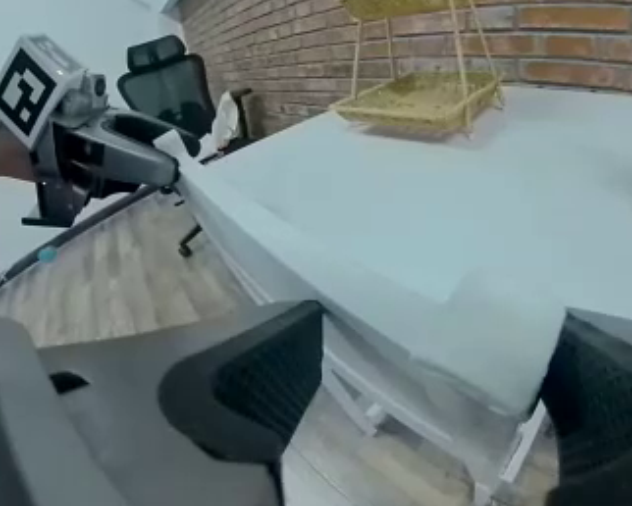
Could you figure out which of the surface at <458, 379> and the surface at <579, 187> is farther away?
Answer:
surface at <579, 187>
Could you figure out which of the surface at <570, 275> and the surface at <322, 151> is farther away?
Answer:
surface at <322, 151>
distance the surface at <444, 197> and the surface at <570, 275>
(in cm) Just the number.
Answer:
14.6
How far away from the viewer does the surface at <283, 22> sit (cm)? Just the number.
Answer:
101.9
How far are the surface at <283, 22> and the surface at <322, 151> from each other (cm)? Just the number.
Answer:
96.1
